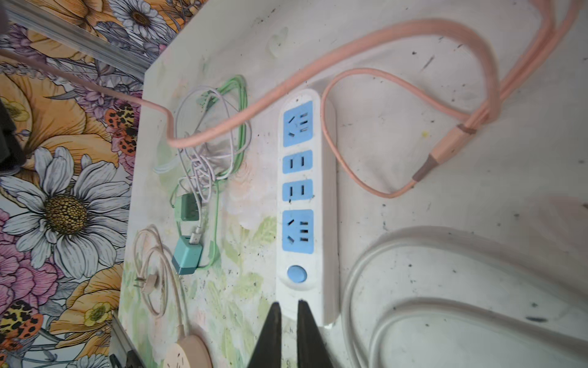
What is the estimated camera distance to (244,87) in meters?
0.29

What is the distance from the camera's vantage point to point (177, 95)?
0.46m

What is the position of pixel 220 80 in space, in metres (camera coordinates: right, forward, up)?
(-0.113, 0.344, 0.179)

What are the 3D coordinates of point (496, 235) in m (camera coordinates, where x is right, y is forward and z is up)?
(0.123, 0.121, -0.022)

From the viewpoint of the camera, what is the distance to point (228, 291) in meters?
0.28

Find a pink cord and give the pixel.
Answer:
(287, 85)

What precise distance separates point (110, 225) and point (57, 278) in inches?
6.43

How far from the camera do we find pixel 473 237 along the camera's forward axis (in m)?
0.13

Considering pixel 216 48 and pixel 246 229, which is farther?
pixel 216 48

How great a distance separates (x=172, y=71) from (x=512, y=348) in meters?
0.66

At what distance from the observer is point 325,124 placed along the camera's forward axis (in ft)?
0.57

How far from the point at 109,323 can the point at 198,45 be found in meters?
0.78

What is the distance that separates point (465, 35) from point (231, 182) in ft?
0.88

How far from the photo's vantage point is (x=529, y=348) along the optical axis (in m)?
0.11

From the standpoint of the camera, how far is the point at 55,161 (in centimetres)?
55.0

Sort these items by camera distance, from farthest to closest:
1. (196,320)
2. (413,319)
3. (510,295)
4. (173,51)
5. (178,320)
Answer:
(173,51) → (178,320) → (196,320) → (413,319) → (510,295)

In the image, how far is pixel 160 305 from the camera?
42.1cm

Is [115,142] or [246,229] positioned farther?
[115,142]
